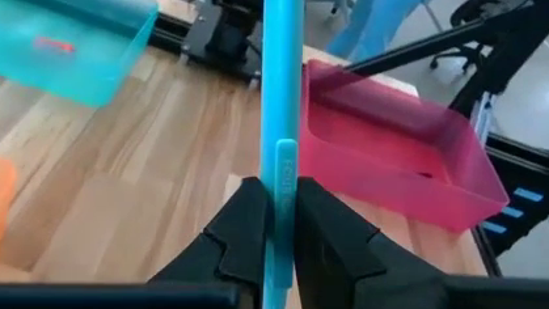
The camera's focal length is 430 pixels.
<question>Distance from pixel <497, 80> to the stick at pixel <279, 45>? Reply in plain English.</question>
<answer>As the crow flies, the stick at pixel <279, 45> to pixel <497, 80> is 60.5 cm.</answer>
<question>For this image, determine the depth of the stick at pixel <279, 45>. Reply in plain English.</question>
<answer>From the lens, the stick at pixel <279, 45> is about 9.5 cm away.</answer>
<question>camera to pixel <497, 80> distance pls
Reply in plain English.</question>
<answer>From where the picture was taken, pixel <497, 80> is about 60.9 cm away.</answer>
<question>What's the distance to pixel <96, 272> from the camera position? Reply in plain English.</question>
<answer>The estimated depth of pixel <96, 272> from the camera is 34.0 cm.</answer>
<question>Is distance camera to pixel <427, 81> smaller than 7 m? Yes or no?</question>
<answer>Yes.</answer>
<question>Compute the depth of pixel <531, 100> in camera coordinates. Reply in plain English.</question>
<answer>Relative to the camera, pixel <531, 100> sits at a depth of 336.7 cm.</answer>
